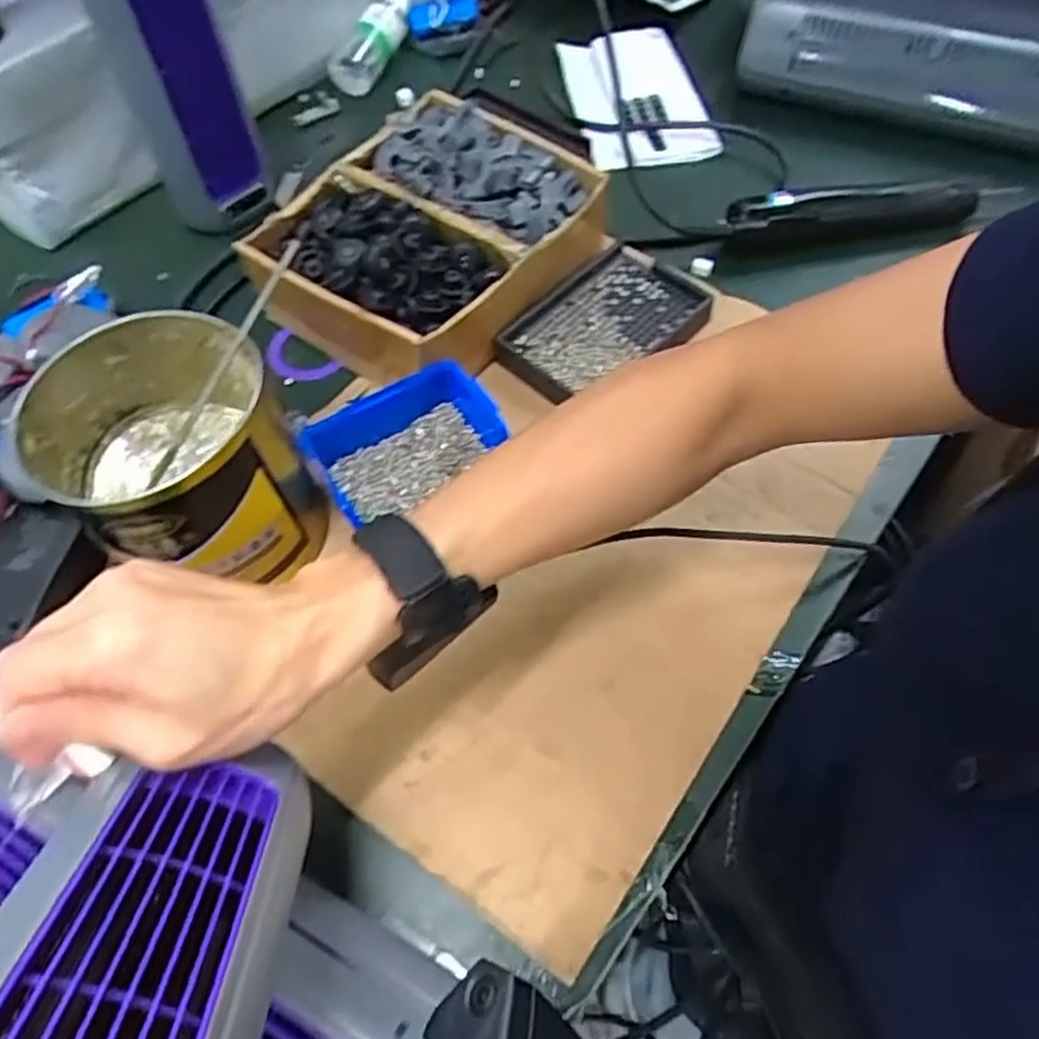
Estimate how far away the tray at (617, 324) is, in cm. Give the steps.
Opposite edges: (534, 389), (684, 275)
True size ≈ 13.9 cm
Apparent size = √((684 - 534)² + (389 - 275)²) = 188 px
Focal length ≈ 770 px
Depth = focal length × true size / apparent size = 770 × 13.9 / 188 = 56.9 cm
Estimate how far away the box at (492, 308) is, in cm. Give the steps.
Opposite edges: (310, 345), (557, 146)
True size ≈ 23.1 cm
Apparent size = √((557 - 310)² + (345 - 146)²) = 317 px
Depth = focal length × true size / apparent size = 770 × 23.1 / 317 = 56.1 cm
